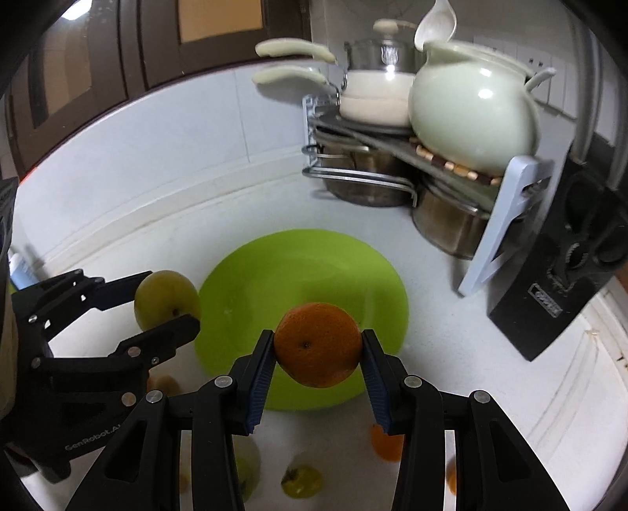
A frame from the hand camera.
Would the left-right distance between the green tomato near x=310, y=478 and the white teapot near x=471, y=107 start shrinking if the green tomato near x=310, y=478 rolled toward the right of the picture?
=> yes
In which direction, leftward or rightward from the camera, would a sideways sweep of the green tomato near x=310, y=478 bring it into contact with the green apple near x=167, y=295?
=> leftward
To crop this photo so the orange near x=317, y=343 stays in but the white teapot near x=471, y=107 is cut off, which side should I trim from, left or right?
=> right
